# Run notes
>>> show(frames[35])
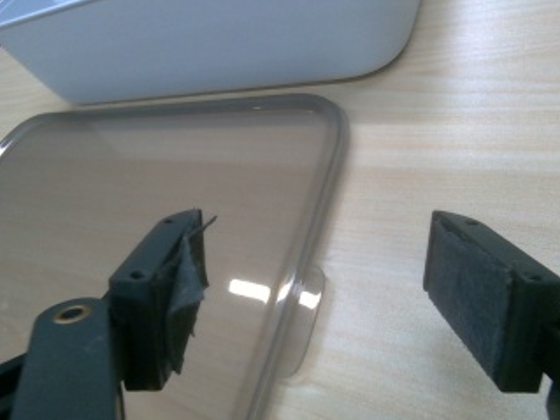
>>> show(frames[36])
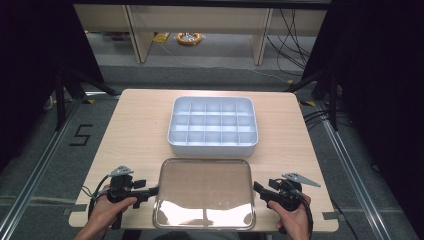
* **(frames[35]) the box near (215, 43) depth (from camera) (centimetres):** 21.7
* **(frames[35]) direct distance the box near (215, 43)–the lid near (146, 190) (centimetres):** 9.5
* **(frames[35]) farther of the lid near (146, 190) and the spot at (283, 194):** lid near (146, 190)
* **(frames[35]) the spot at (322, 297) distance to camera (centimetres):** 15.4
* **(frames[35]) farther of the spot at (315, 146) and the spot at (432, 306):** spot at (315, 146)
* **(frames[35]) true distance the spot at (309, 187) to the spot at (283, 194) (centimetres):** 1.4
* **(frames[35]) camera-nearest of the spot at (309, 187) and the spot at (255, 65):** spot at (309, 187)
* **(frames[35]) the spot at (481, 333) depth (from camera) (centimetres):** 7.9
